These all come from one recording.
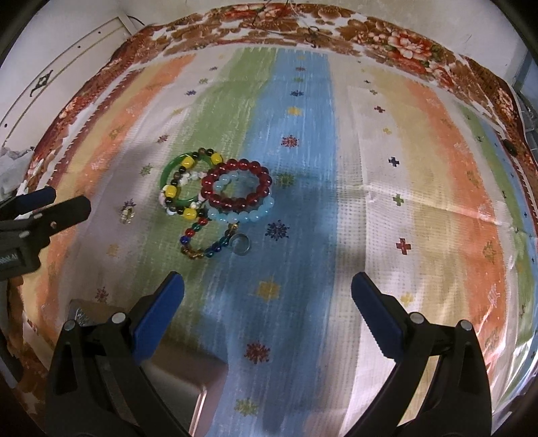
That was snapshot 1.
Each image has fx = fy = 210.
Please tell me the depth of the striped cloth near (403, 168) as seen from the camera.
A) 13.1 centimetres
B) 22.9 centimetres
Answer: B
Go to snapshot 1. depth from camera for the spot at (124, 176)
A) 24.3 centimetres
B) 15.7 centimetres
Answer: A
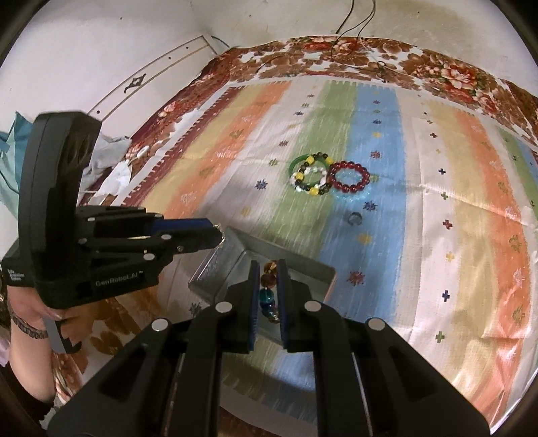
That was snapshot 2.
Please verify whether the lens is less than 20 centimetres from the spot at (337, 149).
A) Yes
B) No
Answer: B
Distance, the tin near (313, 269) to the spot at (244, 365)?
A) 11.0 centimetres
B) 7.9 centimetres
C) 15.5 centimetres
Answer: C
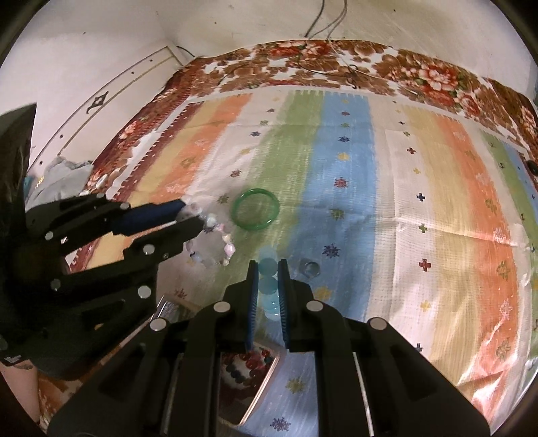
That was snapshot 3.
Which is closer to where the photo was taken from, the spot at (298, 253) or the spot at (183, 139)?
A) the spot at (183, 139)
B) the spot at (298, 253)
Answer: B
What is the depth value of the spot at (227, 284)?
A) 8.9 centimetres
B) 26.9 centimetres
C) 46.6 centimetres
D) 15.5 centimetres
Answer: B
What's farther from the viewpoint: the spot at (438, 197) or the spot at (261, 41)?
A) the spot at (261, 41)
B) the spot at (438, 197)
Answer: A
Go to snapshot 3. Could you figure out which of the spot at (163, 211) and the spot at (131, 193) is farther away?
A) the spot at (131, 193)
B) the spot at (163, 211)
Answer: A
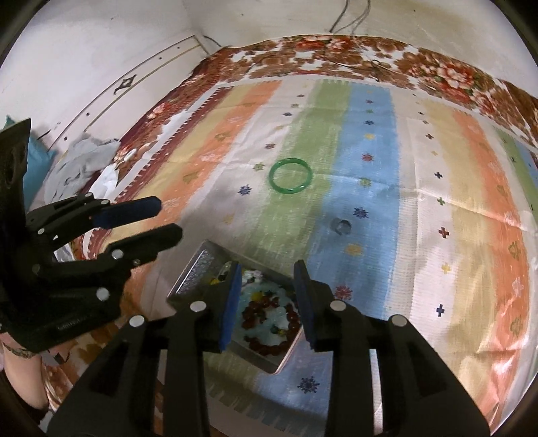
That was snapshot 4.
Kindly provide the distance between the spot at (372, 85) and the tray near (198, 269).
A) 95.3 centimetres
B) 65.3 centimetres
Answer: B
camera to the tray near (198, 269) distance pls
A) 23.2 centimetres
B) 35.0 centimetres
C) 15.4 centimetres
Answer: A
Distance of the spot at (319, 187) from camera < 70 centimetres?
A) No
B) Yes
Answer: B
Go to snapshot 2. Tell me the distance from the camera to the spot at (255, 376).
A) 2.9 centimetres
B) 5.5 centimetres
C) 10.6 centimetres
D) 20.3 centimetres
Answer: D
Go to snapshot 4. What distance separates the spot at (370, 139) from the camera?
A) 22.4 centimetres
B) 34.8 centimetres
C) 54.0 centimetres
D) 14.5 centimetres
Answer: B
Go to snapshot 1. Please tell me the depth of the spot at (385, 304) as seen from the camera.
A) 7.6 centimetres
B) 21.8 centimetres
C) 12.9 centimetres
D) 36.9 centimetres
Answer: A
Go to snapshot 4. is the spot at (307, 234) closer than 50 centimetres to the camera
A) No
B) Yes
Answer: B
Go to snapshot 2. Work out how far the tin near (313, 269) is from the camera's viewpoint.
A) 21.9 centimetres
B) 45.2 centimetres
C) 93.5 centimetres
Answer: A
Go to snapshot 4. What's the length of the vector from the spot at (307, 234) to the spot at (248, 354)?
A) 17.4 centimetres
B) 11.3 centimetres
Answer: A
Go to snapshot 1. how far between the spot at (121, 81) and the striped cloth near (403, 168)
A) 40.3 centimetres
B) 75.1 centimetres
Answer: B
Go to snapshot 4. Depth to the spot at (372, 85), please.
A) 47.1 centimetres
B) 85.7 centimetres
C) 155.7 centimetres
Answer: A
